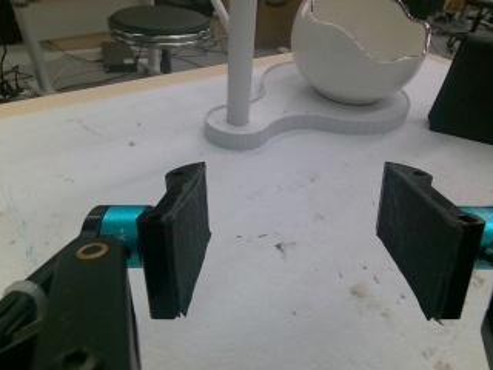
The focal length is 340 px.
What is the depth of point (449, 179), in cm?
28.3
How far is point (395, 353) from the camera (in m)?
0.161
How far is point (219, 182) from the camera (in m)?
0.250
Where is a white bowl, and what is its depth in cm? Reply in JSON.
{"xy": [338, 31], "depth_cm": 28.6}
